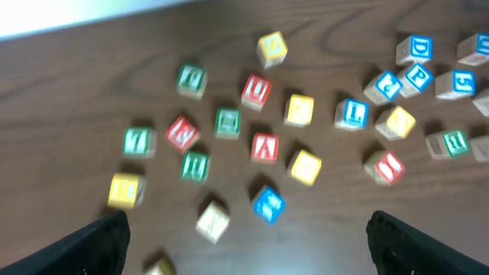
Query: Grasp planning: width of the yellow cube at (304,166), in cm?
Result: My estimate is 3.5 centimetres.
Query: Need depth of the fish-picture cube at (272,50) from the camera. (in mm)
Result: It's 319 millimetres away.
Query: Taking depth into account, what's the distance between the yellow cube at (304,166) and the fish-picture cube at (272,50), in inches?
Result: I'd say 6.1 inches.
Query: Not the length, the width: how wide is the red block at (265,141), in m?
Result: It's about 0.030 metres across.
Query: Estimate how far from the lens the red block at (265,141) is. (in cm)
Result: About 30.5 centimetres.
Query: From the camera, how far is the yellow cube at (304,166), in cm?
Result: It's 30.5 centimetres away.
